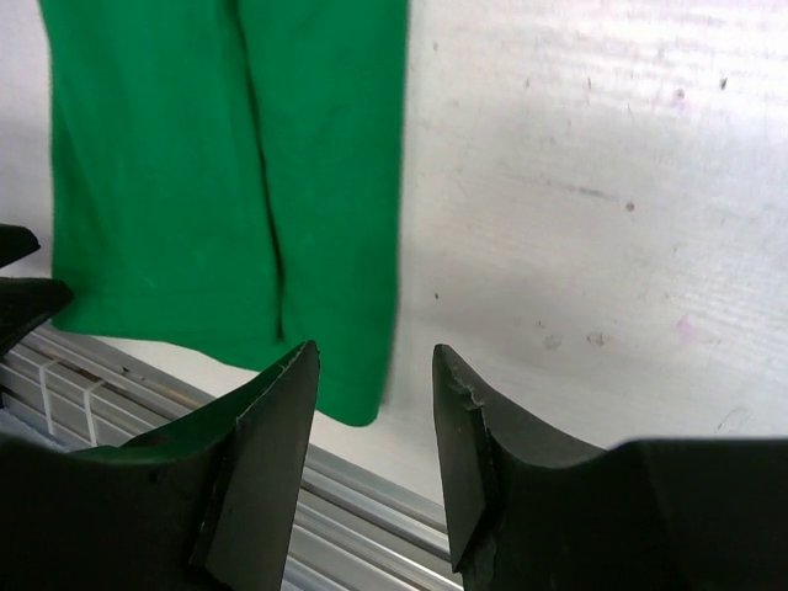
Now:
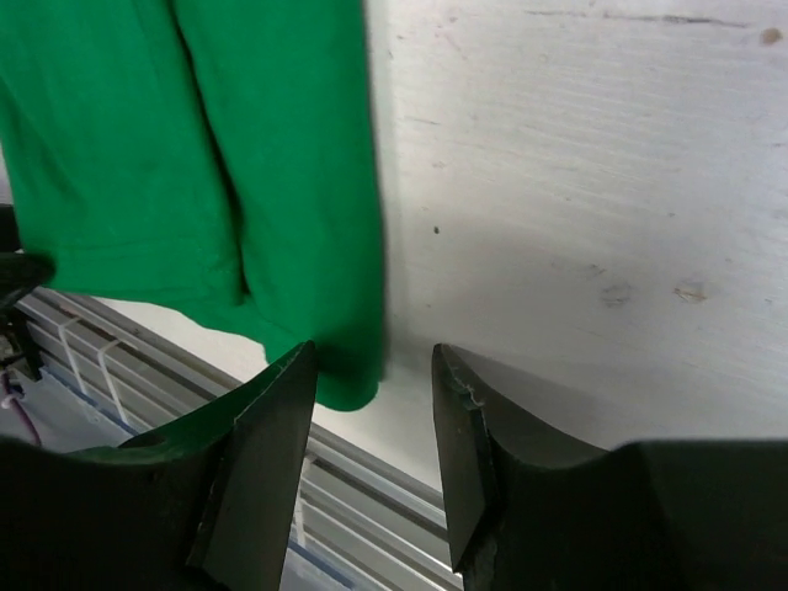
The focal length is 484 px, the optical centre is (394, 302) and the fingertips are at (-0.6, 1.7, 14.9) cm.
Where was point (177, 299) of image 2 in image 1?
[207, 340]
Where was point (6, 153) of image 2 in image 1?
[56, 213]
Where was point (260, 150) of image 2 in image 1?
[310, 234]
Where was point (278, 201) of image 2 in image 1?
[319, 270]
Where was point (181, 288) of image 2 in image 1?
[218, 331]
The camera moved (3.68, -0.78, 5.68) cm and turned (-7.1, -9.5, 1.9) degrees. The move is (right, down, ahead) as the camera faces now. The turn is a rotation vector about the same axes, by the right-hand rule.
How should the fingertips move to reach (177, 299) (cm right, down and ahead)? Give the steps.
In image 1: (207, 340)
Lens distortion: small
Corrected for the turn = (207, 340) rotated by (7.1, 9.5, -1.9) degrees = (295, 284)
Shift in x = 295 - 177 = 118 px
Pixels from centre = 295 - 394 = -99 px
Depth = (focal length × move right - pixels from centre × move ahead) / shift = (484 × 3.68 - (-99) × 5.68) / 118 = (1781.12 - (-562.32)) / 118 = 2343.44 / 118 = 19.9 cm
Right of the camera = (x - centre x) × depth / focal length = (177 - 394) × 19.9 / 484 = -8.9 cm
Down from the camera = (y - centre y) × depth / focal length = (299 - 302) × 19.9 / 484 = -0.1 cm
From the fingertips = (right, down, depth) - fingertips = (-8.9, -0.1, 19.9) - (-0.6, 1.7, 14.9) = (-8.3, -1.8, 5.0) cm
Between the fingers? no
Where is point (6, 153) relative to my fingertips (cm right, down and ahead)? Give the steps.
In image 1: (56, 213)
Lens distortion: small
Corrected for the turn = (56, 213) rotated by (7.1, 9.5, -1.9) degrees = (153, 170)
Shift in x = 153 - 6 = 147 px
Pixels from centre = 153 - 394 = -241 px
Depth = (focal length × move right - pixels from centre × move ahead) / shift = (484 × 3.68 - (-241) × 5.68) / 147 = (1781.12 - (-1368.88)) / 147 = 3150 / 147 = 21.4 cm
Right of the camera ≈ -17.4 cm
Down from the camera ≈ -6.7 cm
From the fingertips = (right, down, depth) - fingertips = (-17.4, -6.7, 21.4) - (-0.6, 1.7, 14.9) = (-16.8, -8.4, 6.5) cm
Between the fingers? no
